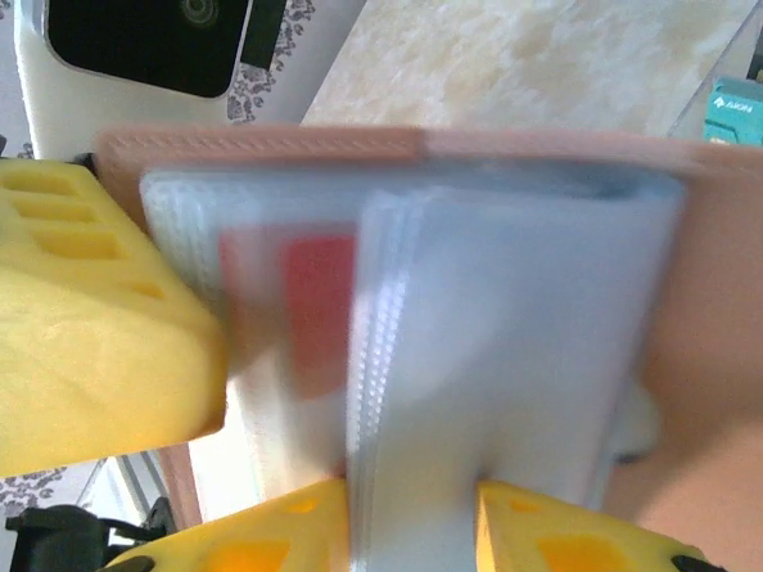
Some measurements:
Operator: In the gripper frame, how far must I translate up or down so I'm aligned with the red card near x=315, y=309 (inches)? Leave out the unit. Positive means up.
Robot: 1.5
Operator: State whether the red card near x=315, y=309 appears left or right of the gripper.
Robot: left
